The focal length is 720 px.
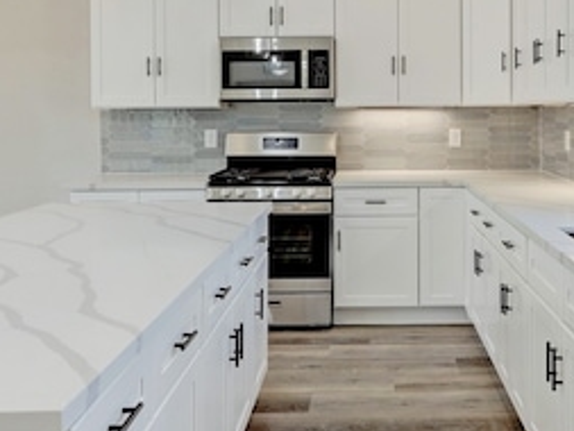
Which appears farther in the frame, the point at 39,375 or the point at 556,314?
the point at 556,314

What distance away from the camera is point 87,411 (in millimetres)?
1230

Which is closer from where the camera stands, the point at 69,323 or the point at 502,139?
the point at 69,323

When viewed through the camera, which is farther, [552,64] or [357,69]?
[357,69]

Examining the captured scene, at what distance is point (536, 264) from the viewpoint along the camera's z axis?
2.41 m

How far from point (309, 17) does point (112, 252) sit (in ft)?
8.66

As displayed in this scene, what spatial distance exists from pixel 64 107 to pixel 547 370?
384 cm

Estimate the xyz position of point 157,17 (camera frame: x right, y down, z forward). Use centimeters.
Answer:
(-75, -121, 452)

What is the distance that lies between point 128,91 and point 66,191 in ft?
2.89

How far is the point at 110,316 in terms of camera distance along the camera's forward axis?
1.56 m

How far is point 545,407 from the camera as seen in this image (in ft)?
7.65

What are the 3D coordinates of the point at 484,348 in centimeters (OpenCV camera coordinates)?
(106, 71, 383)

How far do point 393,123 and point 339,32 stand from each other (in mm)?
739

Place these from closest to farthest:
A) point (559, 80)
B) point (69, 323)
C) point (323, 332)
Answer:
point (69, 323) → point (559, 80) → point (323, 332)

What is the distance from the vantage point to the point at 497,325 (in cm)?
321

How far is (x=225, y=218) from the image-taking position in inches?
113

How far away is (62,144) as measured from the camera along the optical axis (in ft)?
16.9

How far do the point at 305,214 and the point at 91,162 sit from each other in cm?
165

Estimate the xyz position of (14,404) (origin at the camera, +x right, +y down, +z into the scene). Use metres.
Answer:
(-0.37, 0.26, 1.14)

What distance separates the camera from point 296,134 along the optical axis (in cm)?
473

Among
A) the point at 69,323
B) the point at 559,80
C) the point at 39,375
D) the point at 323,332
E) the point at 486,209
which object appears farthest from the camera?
the point at 323,332

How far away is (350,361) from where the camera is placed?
3813 mm

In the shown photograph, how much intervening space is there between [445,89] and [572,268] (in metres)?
2.70
